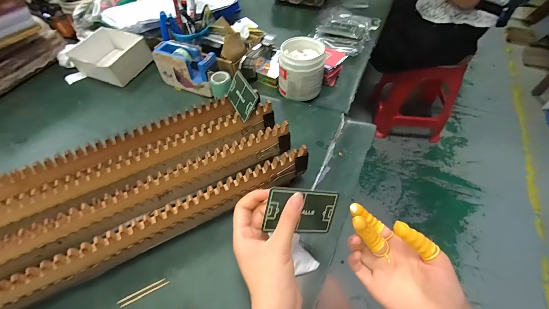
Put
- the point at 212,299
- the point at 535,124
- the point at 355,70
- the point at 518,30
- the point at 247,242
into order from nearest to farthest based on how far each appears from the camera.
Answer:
the point at 247,242
the point at 212,299
the point at 355,70
the point at 535,124
the point at 518,30

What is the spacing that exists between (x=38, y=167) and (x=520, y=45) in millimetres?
2469

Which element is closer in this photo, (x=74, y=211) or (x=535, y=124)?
(x=74, y=211)

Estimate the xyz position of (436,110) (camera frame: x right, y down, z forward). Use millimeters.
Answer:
(929, -253, 1488)

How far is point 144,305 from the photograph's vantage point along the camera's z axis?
0.329m

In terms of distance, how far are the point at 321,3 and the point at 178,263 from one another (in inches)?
33.15

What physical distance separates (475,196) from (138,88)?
4.593 feet

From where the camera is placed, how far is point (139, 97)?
0.563 meters

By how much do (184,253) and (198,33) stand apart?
495 millimetres

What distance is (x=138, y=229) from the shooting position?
0.319m

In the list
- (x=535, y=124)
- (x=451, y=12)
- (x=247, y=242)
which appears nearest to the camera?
(x=247, y=242)

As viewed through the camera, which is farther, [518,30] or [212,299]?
[518,30]

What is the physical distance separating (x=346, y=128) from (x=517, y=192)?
118.3cm

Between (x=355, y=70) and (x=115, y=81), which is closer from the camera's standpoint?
(x=115, y=81)

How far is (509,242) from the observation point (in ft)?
3.500

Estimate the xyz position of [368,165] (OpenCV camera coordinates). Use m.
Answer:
(0.495, 0.058, 1.358)

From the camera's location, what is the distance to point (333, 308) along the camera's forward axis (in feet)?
1.792

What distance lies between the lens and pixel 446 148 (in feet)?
4.428

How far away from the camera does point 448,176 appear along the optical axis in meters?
1.265

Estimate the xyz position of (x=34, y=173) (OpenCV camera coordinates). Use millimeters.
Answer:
(-348, 27, 376)

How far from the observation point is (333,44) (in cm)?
66.7

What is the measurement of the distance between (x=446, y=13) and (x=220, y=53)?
0.854 m

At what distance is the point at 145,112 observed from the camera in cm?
54.7
